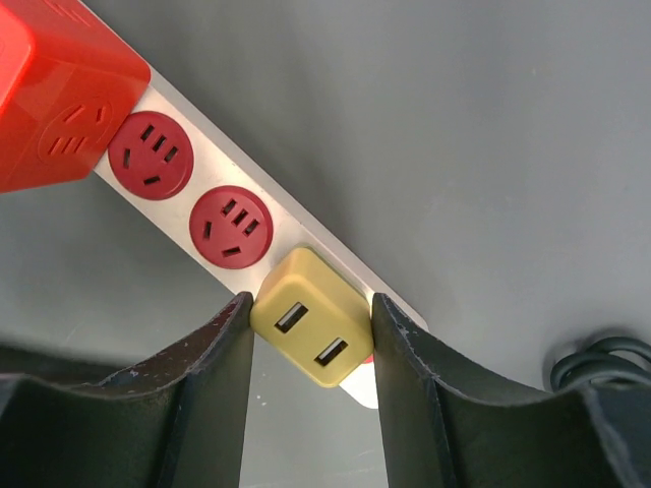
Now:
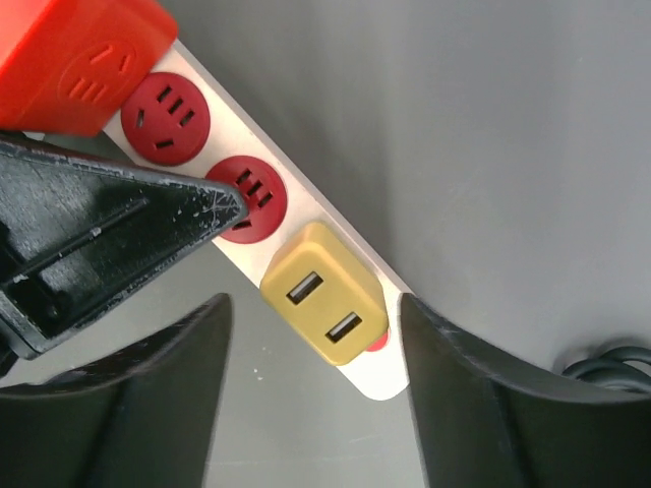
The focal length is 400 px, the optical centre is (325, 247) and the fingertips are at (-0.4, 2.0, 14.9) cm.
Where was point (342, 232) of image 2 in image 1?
[328, 252]
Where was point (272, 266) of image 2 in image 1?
[261, 292]
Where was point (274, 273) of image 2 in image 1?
[262, 303]
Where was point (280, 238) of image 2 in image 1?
[268, 262]
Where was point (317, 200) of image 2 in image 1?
[302, 223]
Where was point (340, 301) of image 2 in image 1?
[325, 328]
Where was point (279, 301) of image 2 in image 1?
[268, 330]
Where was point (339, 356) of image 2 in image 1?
[329, 378]
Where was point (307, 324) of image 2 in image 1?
[297, 351]
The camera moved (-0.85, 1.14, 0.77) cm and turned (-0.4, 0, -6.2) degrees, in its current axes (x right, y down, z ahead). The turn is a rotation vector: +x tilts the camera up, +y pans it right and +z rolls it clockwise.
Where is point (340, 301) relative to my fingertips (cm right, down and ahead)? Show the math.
In image 1: (325, 328)
Lens distortion: small
Without the rotation = (325, 328) rotated by (0.4, 0, 6.2) degrees = (316, 325)
Parallax in x = 316 - 340 = -24 px
Pixels from centre = 316 - 325 = -9 px
Depth = (focal length * move right - pixels from centre * move ahead) / parallax = (400 * (-0.85) - (-9) * 0.77) / (-24) = (-340 - (-6.93)) / (-24) = -333.07 / (-24) = 13.9 cm
Right of the camera = (x - centre x) * depth / focal length = (340 - 325) * 13.9 / 400 = 0.5 cm
Down from the camera = (y - centre y) * depth / focal length = (301 - 247) * 13.9 / 400 = 1.9 cm
From the fingertips = (right, down, depth) - fingertips = (0.5, 1.9, 13.9) - (-0.4, 2.0, 14.9) = (0.9, -0.1, -1.0) cm
Between the fingers? yes
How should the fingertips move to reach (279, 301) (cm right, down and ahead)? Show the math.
In image 1: (268, 330)
Lens distortion: small
Without the rotation = (268, 330) rotated by (0.4, 0, 6.2) degrees = (260, 320)
Parallax in x = 260 - 279 = -19 px
Pixels from centre = 260 - 325 = -65 px
Depth = (focal length * move right - pixels from centre * move ahead) / parallax = (400 * (-0.85) - (-65) * 0.77) / (-19) = (-340 - (-50.05)) / (-19) = -289.95 / (-19) = 15.3 cm
Right of the camera = (x - centre x) * depth / focal length = (279 - 325) * 15.3 / 400 = -1.8 cm
Down from the camera = (y - centre y) * depth / focal length = (301 - 247) * 15.3 / 400 = 2.1 cm
From the fingertips = (right, down, depth) - fingertips = (-1.8, 2.1, 15.3) - (-0.4, 2.0, 14.9) = (-1.4, 0.1, 0.4) cm
Between the fingers? yes
